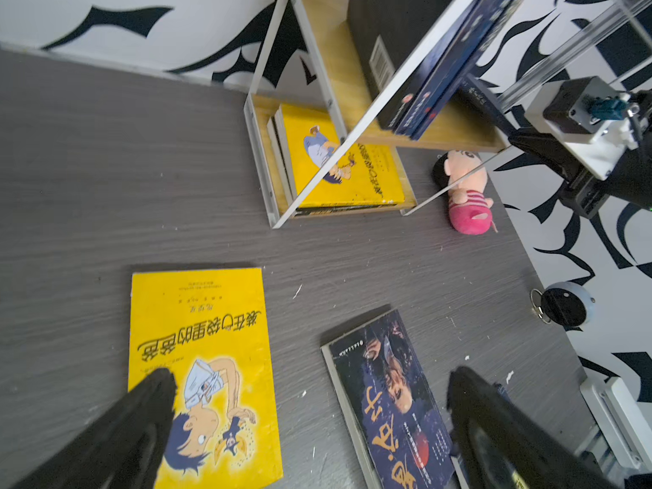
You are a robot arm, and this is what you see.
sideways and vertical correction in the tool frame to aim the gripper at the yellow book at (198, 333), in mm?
Left by 118 mm; down by 153 mm
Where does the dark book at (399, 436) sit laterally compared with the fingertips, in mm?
Right by 119 mm
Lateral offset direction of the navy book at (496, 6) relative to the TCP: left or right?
Right
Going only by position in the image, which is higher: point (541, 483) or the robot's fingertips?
The robot's fingertips
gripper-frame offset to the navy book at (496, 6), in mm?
Right by 124 mm; up by 121 mm; forward by 161 mm
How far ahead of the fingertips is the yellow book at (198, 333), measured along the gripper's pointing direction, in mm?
Approx. 167 mm
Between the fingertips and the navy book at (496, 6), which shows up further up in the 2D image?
The navy book at (496, 6)
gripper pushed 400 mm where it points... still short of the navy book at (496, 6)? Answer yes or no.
No
